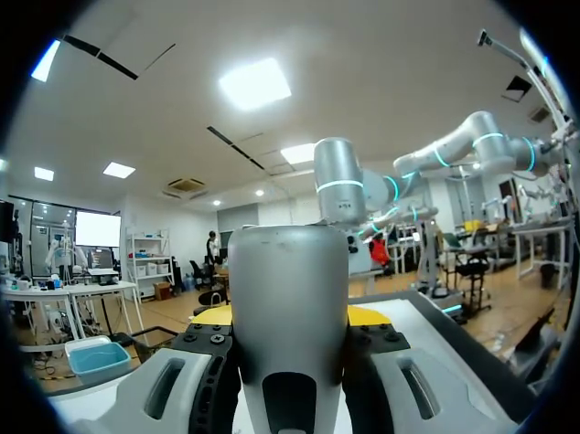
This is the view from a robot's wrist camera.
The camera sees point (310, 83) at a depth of 1.72 m.
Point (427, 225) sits 1.75 m from the camera.
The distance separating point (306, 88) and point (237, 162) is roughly 1.98 m.
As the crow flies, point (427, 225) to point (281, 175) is 3.11 m.
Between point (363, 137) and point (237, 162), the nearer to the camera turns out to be point (363, 137).
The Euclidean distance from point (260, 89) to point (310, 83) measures 0.54 m.
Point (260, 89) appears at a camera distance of 1.65 m.
